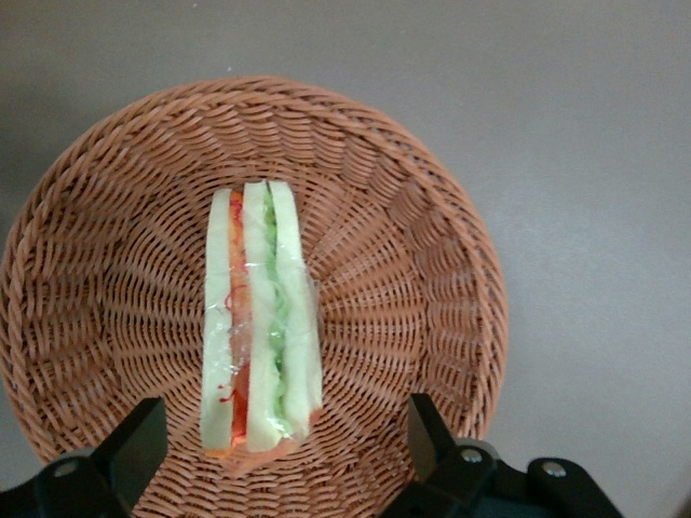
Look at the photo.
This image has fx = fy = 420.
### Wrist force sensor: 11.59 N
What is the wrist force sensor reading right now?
11.59 N

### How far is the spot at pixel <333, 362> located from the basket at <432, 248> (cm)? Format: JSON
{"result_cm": 10.2}

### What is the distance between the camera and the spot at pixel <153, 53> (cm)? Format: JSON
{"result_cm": 27.4}

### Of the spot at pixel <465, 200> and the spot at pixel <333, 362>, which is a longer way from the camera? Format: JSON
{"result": "spot at pixel <333, 362>"}

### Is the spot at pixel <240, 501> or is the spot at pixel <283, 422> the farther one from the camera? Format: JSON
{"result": "spot at pixel <240, 501>"}

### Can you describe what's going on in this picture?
A sandwich in clear wrapping lies in a round, brown woven basket on a plain grey surface. Two black gripper fingers reach in from the bottom edge of the view.

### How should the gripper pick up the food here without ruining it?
Grip it gently across its sides with light force, so the soft bread doesn't get squashed.

